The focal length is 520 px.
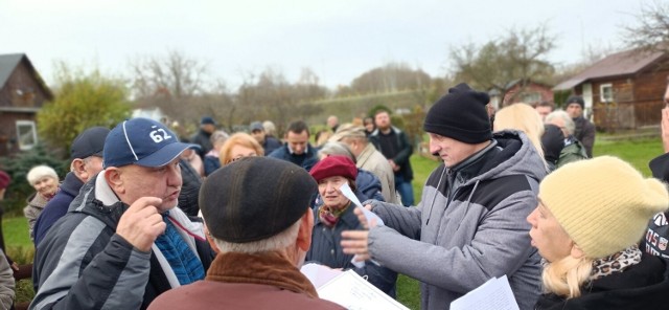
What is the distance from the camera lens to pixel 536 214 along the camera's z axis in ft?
6.72

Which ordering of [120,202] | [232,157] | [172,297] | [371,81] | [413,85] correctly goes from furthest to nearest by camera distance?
1. [371,81]
2. [413,85]
3. [232,157]
4. [120,202]
5. [172,297]

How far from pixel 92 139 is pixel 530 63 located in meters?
27.5

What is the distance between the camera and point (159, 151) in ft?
7.48

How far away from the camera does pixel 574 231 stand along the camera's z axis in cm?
186

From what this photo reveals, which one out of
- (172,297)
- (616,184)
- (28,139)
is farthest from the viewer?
(28,139)

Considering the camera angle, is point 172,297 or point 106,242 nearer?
point 172,297

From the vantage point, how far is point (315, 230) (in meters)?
3.62

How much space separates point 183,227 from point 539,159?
1.73m

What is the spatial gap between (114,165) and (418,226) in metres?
1.63

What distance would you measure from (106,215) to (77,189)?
176cm

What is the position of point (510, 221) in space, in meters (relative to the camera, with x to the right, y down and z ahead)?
(0.76, 0.29, 2.26)

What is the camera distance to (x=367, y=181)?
434cm

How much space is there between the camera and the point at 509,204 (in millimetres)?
2279

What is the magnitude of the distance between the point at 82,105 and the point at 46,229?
18779mm

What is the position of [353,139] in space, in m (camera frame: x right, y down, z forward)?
(0.23, -0.18, 6.15)

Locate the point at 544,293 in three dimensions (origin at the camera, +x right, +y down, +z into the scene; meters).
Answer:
(0.80, 0.53, 2.01)

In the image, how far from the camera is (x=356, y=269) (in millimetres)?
3336

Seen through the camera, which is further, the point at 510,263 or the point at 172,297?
the point at 510,263

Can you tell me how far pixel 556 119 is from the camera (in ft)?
20.7

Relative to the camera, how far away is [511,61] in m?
27.7

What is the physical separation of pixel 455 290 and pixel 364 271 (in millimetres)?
1027

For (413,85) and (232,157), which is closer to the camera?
(232,157)
